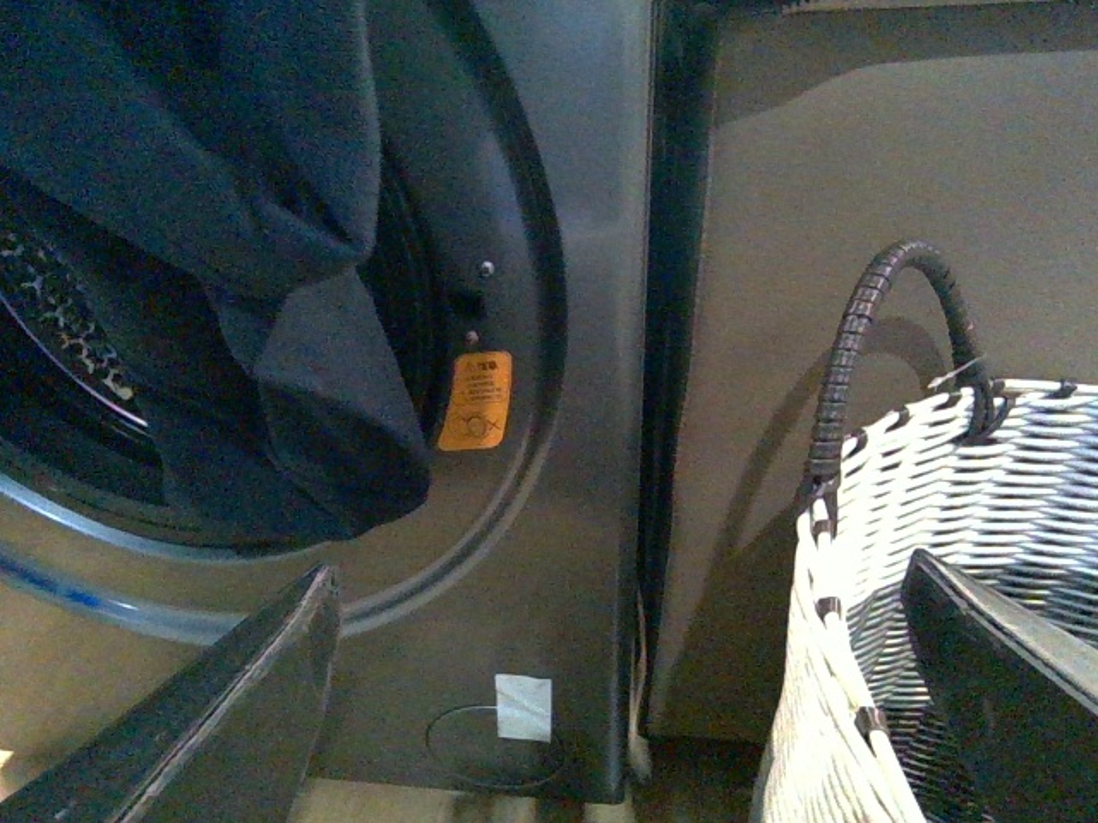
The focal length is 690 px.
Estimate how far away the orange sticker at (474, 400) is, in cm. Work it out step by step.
Real size ≈ 3.2 cm
Edges: (451, 396), (508, 408)
Size in pixels = sqrt((508 - 451)^2 + (408 - 396)^2) = 58 px
Distance from the camera = focal length * real size / size in pixels = 690 * 3.2 / 58 = 38.1 cm
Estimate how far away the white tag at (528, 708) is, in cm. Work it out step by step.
Real size ≈ 4.2 cm
Edges: (496, 708), (551, 708)
Size in pixels = 551 - 496 = 55 px
Distance from the camera = focal length * real size / size in pixels = 690 * 4.2 / 55 = 52.7 cm
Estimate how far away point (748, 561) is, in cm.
43.4
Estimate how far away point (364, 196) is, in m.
0.190
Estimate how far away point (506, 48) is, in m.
0.280
